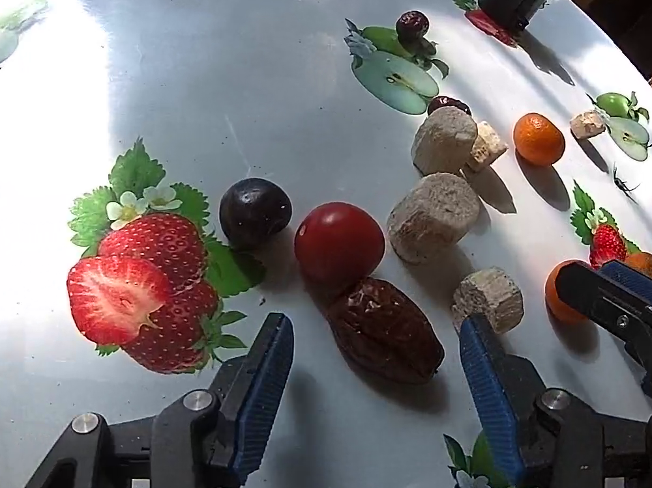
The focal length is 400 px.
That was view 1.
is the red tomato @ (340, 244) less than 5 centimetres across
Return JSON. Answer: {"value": true}
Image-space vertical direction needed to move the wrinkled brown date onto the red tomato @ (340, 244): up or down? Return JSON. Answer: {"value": "up"}
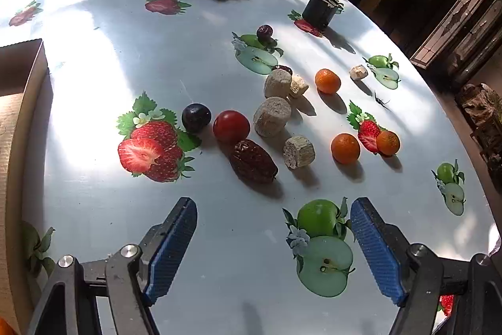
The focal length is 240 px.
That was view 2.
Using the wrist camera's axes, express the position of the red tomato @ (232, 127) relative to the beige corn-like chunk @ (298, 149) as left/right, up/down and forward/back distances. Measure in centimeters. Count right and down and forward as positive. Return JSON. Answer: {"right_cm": -5.7, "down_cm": -1.9, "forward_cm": -0.9}
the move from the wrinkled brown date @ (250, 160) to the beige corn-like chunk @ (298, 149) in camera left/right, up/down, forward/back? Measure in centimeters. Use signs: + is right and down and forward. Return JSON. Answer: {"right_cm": 4.1, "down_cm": -0.8, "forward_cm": 1.9}
